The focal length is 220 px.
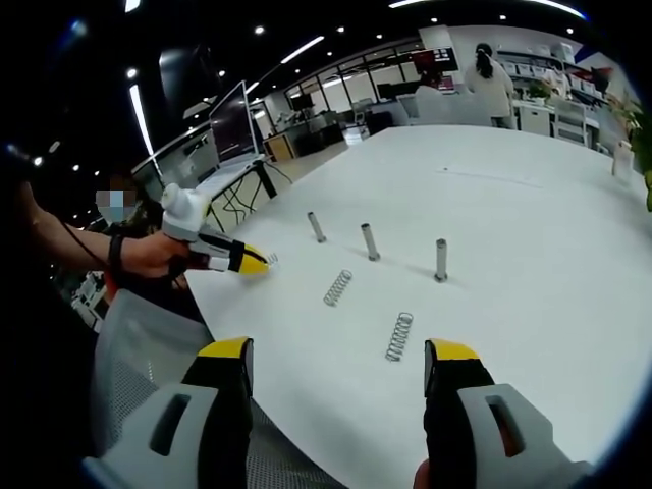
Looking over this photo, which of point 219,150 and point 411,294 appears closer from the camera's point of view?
point 411,294

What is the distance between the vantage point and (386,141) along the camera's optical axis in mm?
833

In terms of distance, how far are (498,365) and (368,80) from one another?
6.248 meters

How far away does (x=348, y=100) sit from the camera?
4762 millimetres

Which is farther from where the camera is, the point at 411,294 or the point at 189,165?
the point at 189,165

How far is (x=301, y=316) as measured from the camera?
0.274 m

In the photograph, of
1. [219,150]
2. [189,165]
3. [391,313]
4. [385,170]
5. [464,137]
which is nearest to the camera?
[391,313]

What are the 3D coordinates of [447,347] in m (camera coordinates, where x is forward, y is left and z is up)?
(0.075, -0.047, -0.042)

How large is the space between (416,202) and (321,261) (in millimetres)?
216

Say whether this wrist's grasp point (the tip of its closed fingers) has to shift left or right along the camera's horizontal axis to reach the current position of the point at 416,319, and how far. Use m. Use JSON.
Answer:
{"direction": "right", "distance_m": 0.085}

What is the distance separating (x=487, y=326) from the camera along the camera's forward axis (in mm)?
174

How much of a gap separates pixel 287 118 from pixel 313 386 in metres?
5.744

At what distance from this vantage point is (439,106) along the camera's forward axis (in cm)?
94.8

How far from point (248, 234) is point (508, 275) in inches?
21.83

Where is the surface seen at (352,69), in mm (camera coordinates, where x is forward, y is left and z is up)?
(4258, -482, 4755)

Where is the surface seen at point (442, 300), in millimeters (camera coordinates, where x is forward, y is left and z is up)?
(221, -124, -59)

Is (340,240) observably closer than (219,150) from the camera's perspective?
Yes

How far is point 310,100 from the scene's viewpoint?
4.438m

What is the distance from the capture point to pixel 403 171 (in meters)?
0.523

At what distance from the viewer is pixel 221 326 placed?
11.88 inches

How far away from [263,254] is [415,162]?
475 mm

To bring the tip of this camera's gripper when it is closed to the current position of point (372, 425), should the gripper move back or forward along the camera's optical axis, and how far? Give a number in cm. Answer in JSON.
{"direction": "forward", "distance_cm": 1.9}

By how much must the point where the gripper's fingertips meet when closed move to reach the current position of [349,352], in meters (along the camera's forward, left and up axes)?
(0.087, -0.012, -0.050)

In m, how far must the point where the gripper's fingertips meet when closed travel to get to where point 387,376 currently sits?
0.094

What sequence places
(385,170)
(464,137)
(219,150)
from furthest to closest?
(219,150) → (464,137) → (385,170)

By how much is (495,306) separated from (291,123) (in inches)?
223.61

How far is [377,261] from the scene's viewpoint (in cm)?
30.7
